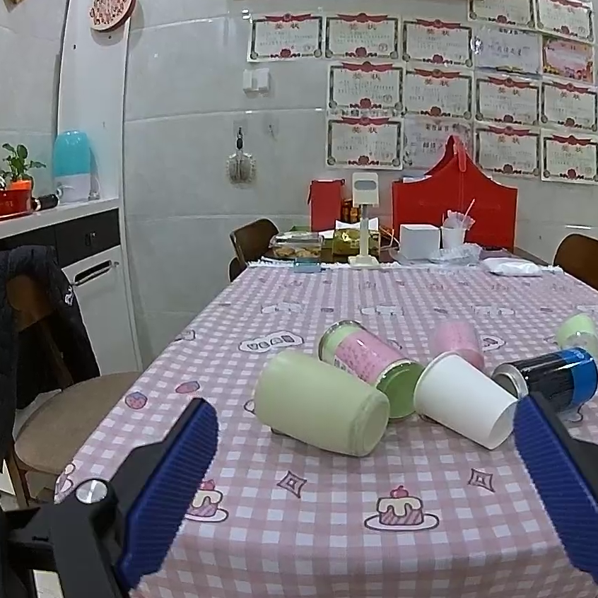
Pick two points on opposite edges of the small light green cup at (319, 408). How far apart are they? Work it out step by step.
True span: about 7.1 cm
Edge pixels: (307, 442), (336, 367)
Span in pixels = sqrt((336 - 307)^2 + (442 - 367)^2) = 80 px
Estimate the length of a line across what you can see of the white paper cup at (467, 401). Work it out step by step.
True span: about 6.0 cm
Edge pixels: (452, 429), (483, 373)
Span in pixels = sqrt((483 - 452)^2 + (429 - 373)^2) = 64 px
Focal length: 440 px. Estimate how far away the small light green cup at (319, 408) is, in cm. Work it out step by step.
Distance = focal length * true span / span in pixels = 440 * 7.1 / 80 = 39.0 cm
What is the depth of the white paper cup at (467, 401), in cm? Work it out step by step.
Distance = focal length * true span / span in pixels = 440 * 6.0 / 64 = 41.2 cm
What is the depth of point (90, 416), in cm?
91.5
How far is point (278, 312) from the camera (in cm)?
74.7
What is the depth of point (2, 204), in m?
0.950
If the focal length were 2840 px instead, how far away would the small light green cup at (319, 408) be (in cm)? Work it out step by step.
Distance = focal length * true span / span in pixels = 2840 * 7.1 / 80 = 252.1 cm
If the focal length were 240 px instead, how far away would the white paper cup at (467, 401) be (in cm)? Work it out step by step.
Distance = focal length * true span / span in pixels = 240 * 6.0 / 64 = 22.5 cm
